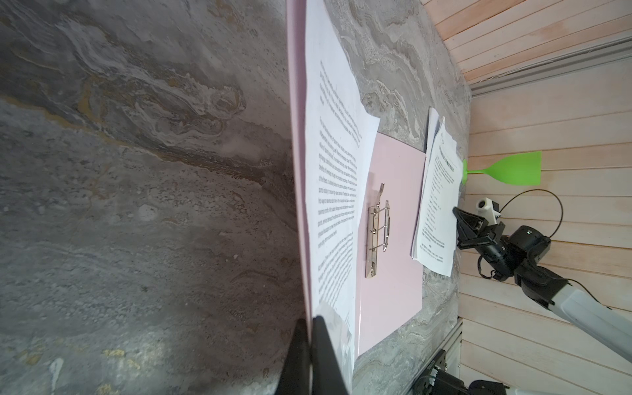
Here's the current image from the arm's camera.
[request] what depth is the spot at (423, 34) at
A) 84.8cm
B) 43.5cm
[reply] B
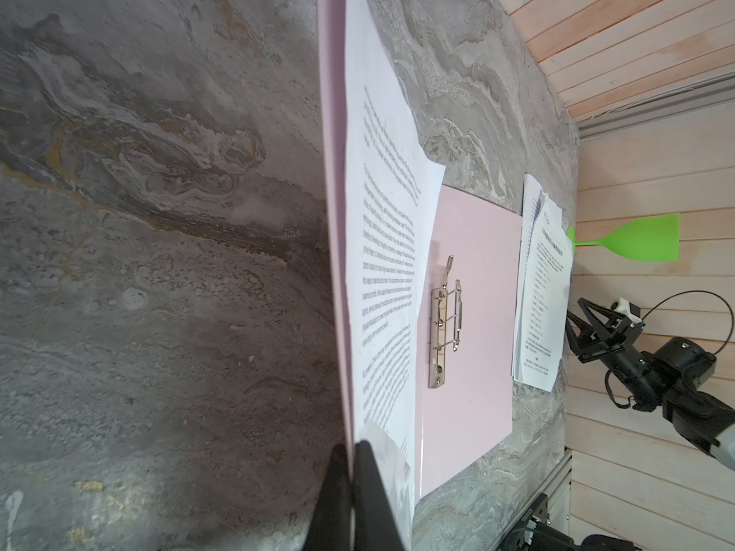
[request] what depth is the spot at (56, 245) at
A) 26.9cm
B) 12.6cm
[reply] B
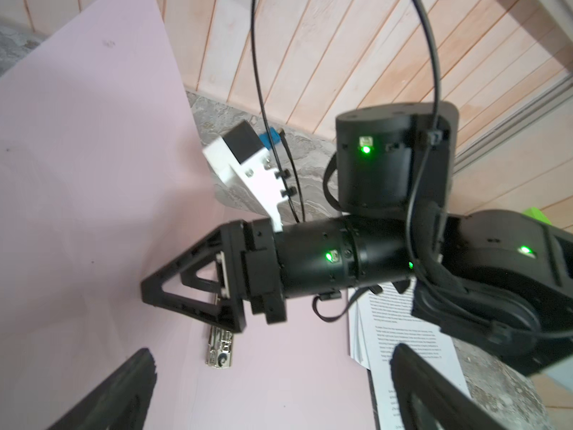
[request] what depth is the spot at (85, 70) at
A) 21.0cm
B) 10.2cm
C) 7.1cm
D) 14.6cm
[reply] D
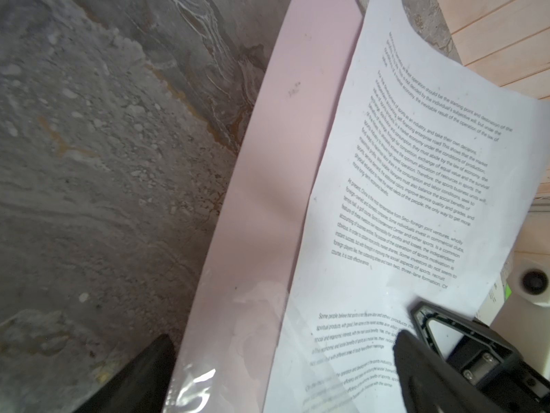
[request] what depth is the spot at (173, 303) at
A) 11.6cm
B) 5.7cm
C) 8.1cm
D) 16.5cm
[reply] A
